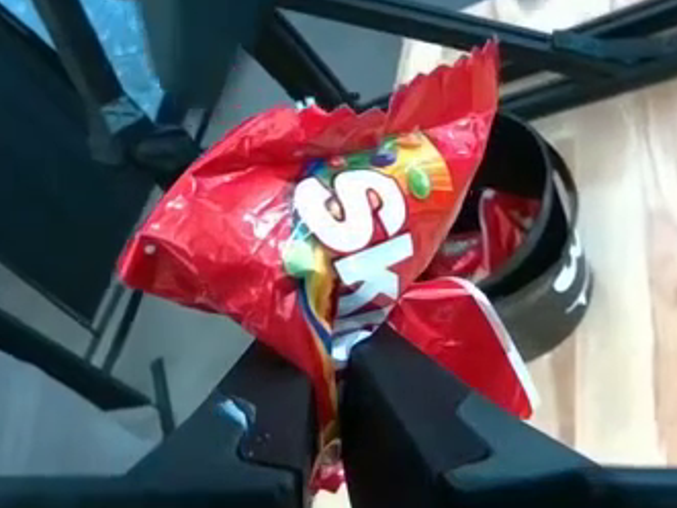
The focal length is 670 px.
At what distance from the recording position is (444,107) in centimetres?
10.5

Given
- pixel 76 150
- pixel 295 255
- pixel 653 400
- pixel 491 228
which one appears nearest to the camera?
pixel 295 255

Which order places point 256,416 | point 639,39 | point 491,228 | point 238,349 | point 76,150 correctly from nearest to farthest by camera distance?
point 256,416 < point 491,228 < point 639,39 < point 238,349 < point 76,150

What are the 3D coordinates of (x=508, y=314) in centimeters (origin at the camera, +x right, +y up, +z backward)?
(9.5, -3.4, -39.1)

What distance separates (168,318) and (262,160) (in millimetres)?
2245

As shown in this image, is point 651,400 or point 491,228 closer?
point 651,400

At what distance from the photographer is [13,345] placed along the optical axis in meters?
1.658

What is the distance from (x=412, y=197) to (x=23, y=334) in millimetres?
1793

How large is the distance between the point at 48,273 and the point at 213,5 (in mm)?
2418

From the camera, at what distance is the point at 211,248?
0.089m

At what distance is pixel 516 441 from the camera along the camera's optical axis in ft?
0.217

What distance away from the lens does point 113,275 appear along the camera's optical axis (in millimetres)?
2538

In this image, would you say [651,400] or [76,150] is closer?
[651,400]

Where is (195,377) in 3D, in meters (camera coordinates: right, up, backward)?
(-0.439, -0.375, -2.005)

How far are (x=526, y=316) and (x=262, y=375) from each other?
1.136 feet

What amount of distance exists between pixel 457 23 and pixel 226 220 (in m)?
0.469

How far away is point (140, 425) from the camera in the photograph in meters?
2.045

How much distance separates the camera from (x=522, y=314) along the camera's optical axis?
0.400 meters

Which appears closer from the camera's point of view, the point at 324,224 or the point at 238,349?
the point at 324,224

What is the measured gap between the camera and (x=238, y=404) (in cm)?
7.1

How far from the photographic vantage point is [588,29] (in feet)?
1.821

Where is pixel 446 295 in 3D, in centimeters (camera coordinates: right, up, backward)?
(1.7, -0.6, -10.7)

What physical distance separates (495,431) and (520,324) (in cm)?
35.3
